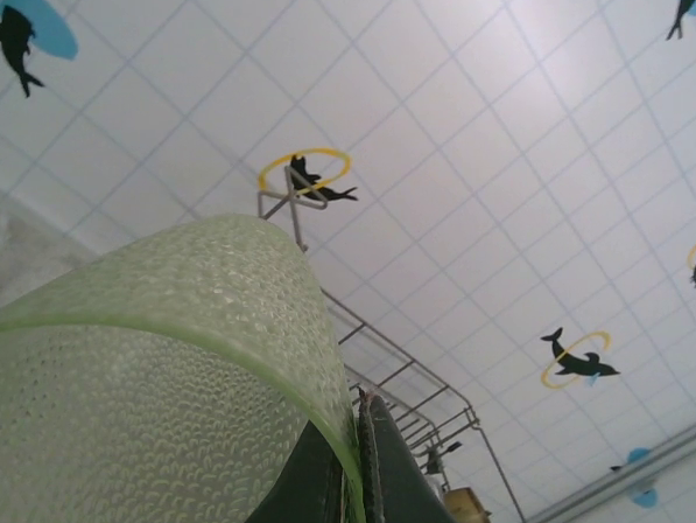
Tell me which of the surface at (621, 462) and the surface at (528, 332) sits nearer to the lens.
The nearer one is the surface at (528, 332).
Need to know how much deeper the surface at (640, 459) is than the surface at (367, 389).
Just about 17.9 centimetres.
Kindly provide the distance between the surface at (528, 332) and the surface at (512, 72).
I get 38.2 centimetres.
How far into the scene is the surface at (300, 322), counting from the camera?
Maybe 9.9 centimetres.
How far back from the lens is the surface at (512, 72)?
About 50.5 centimetres.
Along the viewing direction, how far away is the surface at (329, 406)?
8.1 centimetres.
What's the spatial distance between the surface at (640, 459) and the surface at (621, 462)?
They're about 3.4 centimetres apart.
